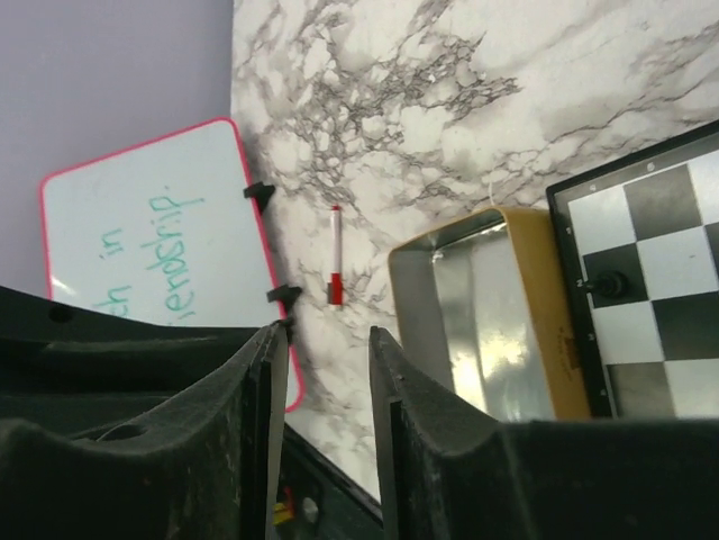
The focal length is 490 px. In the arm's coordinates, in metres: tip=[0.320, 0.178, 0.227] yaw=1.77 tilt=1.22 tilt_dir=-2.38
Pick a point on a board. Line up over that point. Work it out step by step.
Board: at (686, 222)
Spot straight below the gripper: (639, 315)
Error right in the image ≈ 0.026 m
Error up in the image ≈ 0.046 m
Image right, in the arm's axes = (cos(yaw), sin(yaw)) = (cos(1.77), sin(1.77)) = (-0.198, 0.980)
Image up, in the arm's axes = (-sin(yaw), cos(yaw)) = (-0.980, -0.198)
Move = error right * image right + error up * image up = 0.026 * (-0.198, 0.980) + 0.046 * (-0.980, -0.198) = (-0.050, 0.016) m
Goal = tip + move = (0.320, 0.178) + (-0.050, 0.016) = (0.270, 0.194) m
Length of the move = sqrt((-0.050)^2 + 0.016^2) = 0.052 m
Lined up before the move (within 0.02 m)? 0.052 >= 0.02, so no
